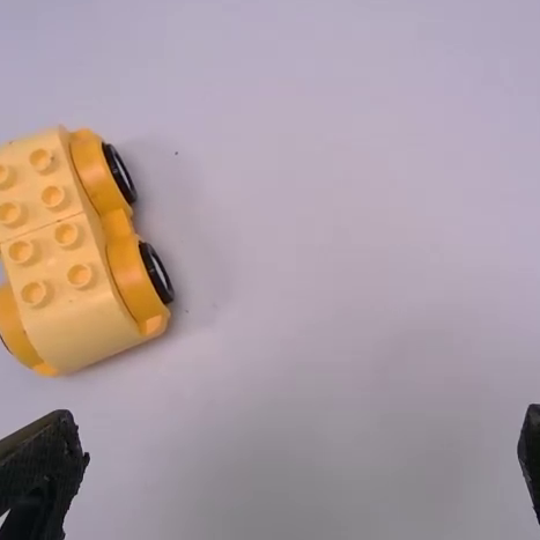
What's the sideways correction so the jaws line up with the yellow car?
=> Left 0.083m.
How far does the hand need to go straight ahead to be even with the yellow car?
=> Around 0.073m.
Along the gripper's own up/down axis, how far is the yellow car from the gripper's pointing line?
=> Up 0.009m.
